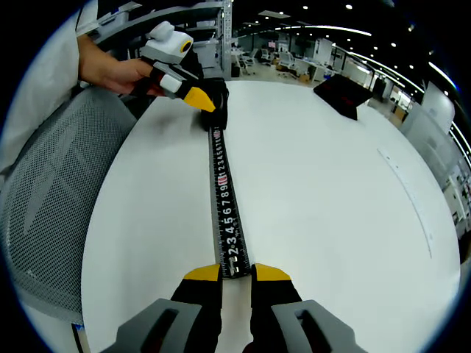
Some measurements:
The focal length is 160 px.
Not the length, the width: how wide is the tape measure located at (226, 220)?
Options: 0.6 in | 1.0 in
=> 1.0 in
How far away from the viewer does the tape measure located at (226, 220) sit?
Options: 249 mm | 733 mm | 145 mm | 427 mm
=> 145 mm
